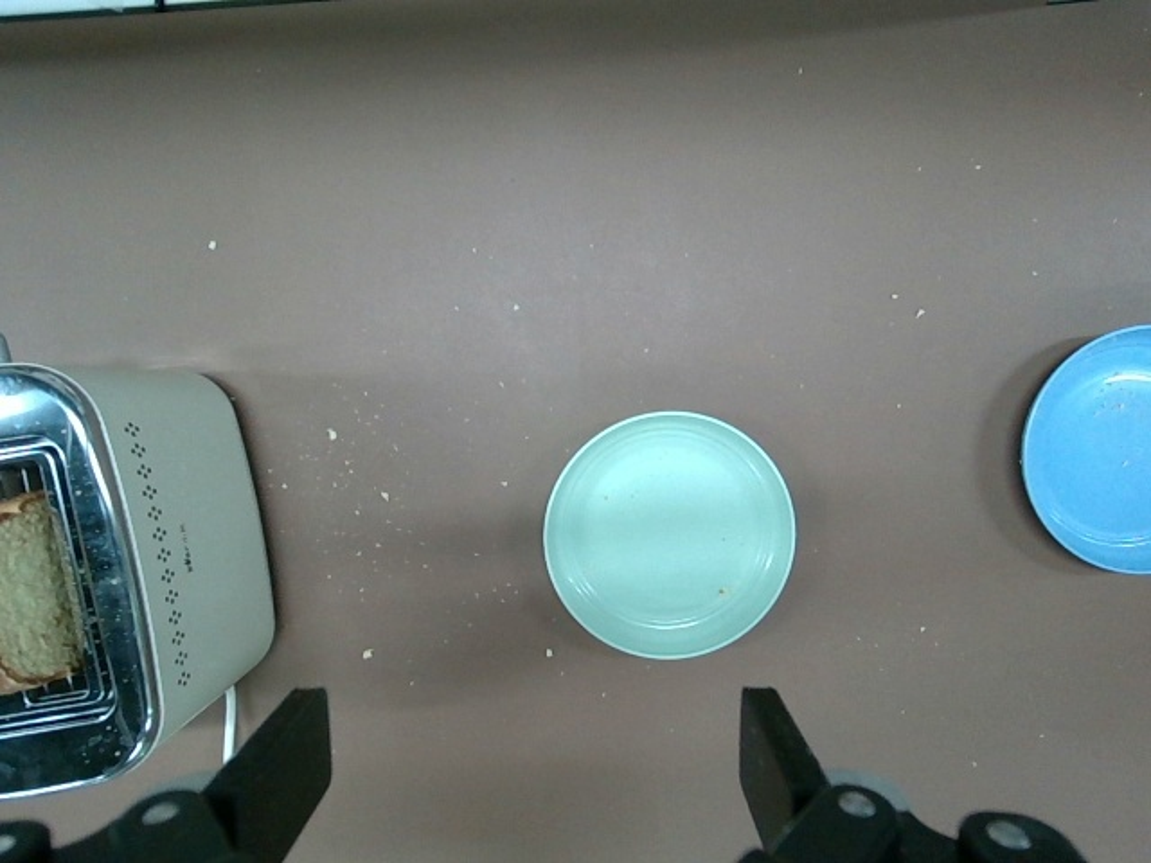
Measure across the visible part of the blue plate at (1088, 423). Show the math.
Physical size ≈ 17.2 cm
Opposite edges: (1086, 346), (1086, 560)
Apparent size = 560 − 346 = 214 px
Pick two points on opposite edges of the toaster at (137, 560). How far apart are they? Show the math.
Physical size ≈ 24.4 cm
Opposite edges: (137, 371), (137, 765)
Apparent size = 765 − 371 = 394 px
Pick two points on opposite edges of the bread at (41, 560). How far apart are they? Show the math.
Physical size ≈ 10.7 cm
Opposite edges: (41, 491), (41, 685)
Apparent size = 685 − 491 = 194 px
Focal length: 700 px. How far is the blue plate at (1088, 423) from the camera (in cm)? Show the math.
Depth = focal length × physical size ÷ apparent size = 700 × 17.2 ÷ 214 = 56.3 cm
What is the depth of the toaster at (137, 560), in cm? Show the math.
Depth = focal length × physical size ÷ apparent size = 700 × 24.4 ÷ 394 = 43.4 cm
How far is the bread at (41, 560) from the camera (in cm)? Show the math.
Depth = focal length × physical size ÷ apparent size = 700 × 10.7 ÷ 194 = 38.6 cm
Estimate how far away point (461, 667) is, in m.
0.581
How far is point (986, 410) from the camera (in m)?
0.567
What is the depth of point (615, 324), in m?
0.560
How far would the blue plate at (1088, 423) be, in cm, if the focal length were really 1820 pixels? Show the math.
Depth = focal length × physical size ÷ apparent size = 1820 × 17.2 ÷ 214 = 146.3 cm
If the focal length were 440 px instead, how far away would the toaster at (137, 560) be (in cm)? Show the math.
Depth = focal length × physical size ÷ apparent size = 440 × 24.4 ÷ 394 = 27.2 cm
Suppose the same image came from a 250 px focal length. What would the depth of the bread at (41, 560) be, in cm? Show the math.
Depth = focal length × physical size ÷ apparent size = 250 × 10.7 ÷ 194 = 13.8 cm
